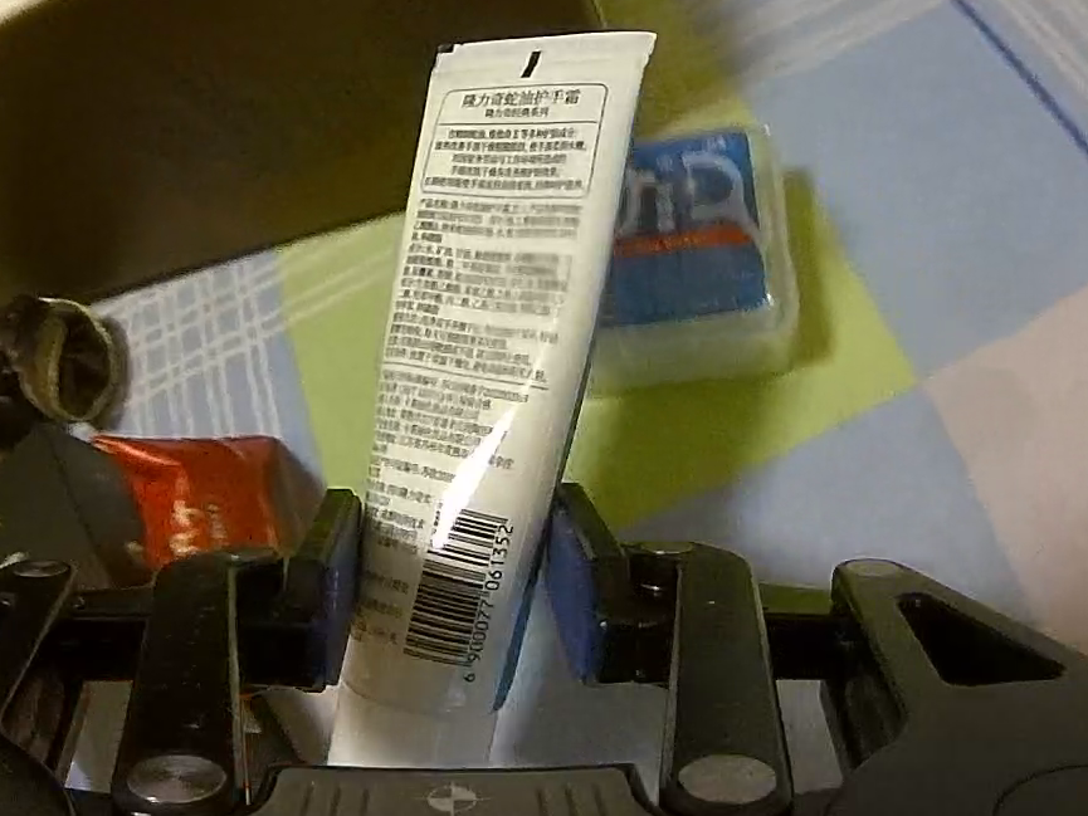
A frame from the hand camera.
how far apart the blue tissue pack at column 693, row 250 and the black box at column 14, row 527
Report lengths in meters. Approximately 0.185 meters.
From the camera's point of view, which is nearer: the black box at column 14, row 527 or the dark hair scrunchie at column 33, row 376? The black box is closer.
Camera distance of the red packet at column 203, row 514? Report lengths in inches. 8.4 inches, roughly.
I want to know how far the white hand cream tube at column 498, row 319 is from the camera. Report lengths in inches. Around 5.4 inches.
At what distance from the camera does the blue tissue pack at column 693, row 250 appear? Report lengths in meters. About 0.205 meters.
